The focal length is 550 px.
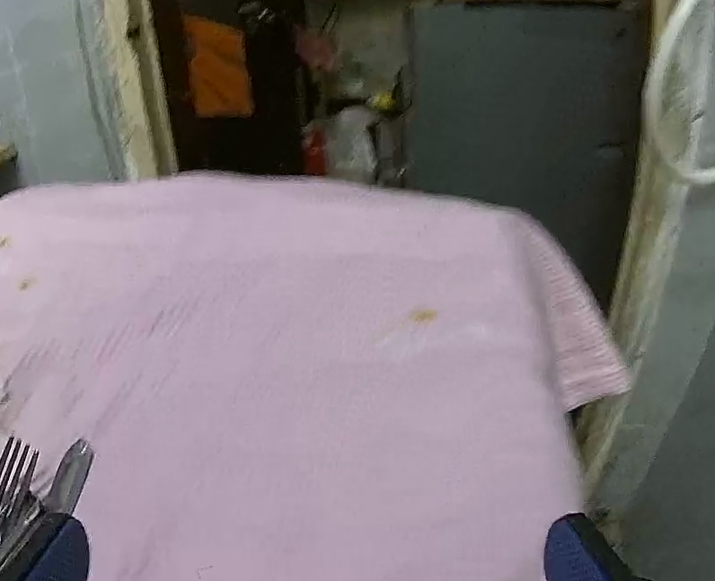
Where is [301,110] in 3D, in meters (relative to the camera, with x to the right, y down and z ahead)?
(-0.150, -0.512, 1.498)

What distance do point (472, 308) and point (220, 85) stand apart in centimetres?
131.7

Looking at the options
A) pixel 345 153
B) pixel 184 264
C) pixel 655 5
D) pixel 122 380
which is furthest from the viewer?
pixel 345 153

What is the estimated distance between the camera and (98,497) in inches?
7.50

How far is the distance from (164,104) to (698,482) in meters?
0.935

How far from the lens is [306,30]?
154.7 cm

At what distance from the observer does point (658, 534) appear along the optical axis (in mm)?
732

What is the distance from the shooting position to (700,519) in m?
0.612

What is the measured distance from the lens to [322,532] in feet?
0.589

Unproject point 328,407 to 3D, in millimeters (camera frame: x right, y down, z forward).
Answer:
(-12, 50, 233)

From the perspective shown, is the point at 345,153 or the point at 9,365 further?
the point at 345,153

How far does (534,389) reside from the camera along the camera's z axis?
240 millimetres

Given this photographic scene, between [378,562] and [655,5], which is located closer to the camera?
[378,562]

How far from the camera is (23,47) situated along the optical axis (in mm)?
639

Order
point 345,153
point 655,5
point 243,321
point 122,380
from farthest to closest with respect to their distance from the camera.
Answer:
point 345,153 > point 655,5 > point 243,321 > point 122,380

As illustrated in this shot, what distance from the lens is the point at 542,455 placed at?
8.15 inches

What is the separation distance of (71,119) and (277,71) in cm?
79.7

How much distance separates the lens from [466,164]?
1008mm

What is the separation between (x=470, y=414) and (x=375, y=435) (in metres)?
0.043

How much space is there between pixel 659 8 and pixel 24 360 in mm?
727

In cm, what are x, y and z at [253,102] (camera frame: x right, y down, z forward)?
(-27.2, -51.8, 143.3)

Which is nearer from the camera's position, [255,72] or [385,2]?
[255,72]

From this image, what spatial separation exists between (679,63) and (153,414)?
2.136 feet
